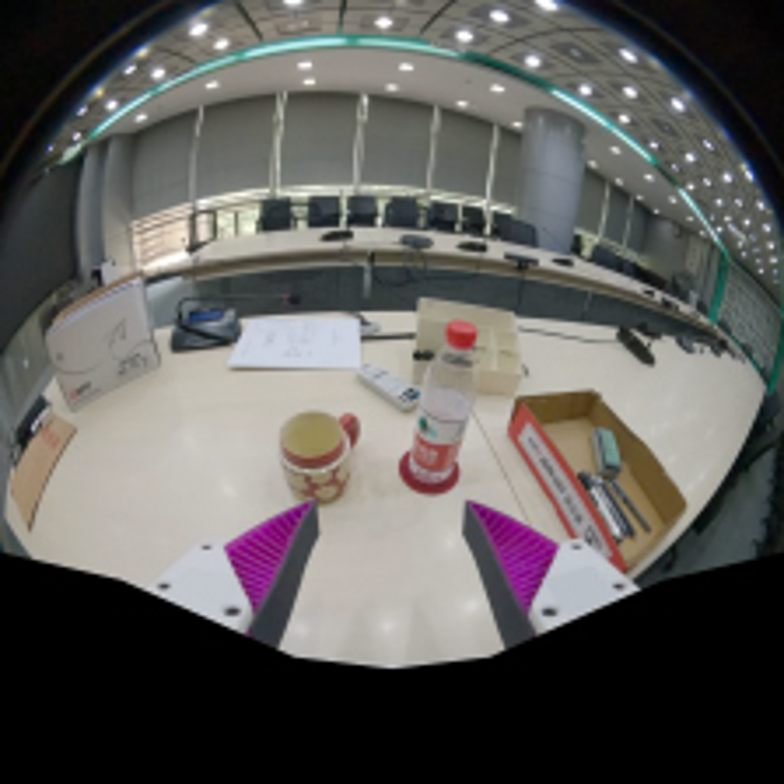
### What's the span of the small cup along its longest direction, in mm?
Measured end to end, the small cup is approximately 111 mm.

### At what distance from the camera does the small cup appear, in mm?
Looking through the camera, the small cup is about 338 mm away.

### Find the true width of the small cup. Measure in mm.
For the small cup, the width is 79 mm.

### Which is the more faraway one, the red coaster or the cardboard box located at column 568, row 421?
Ranking the red coaster and the cardboard box located at column 568, row 421 by depth, the farther comes out as the cardboard box.

